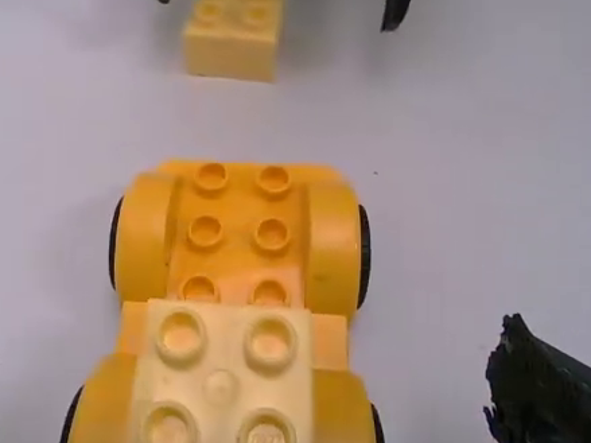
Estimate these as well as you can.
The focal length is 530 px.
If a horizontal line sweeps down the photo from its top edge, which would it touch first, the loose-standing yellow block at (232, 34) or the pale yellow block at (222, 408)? the loose-standing yellow block
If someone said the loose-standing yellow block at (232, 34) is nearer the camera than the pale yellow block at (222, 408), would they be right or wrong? wrong
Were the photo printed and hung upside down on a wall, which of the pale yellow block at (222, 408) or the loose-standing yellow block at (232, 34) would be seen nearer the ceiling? the pale yellow block
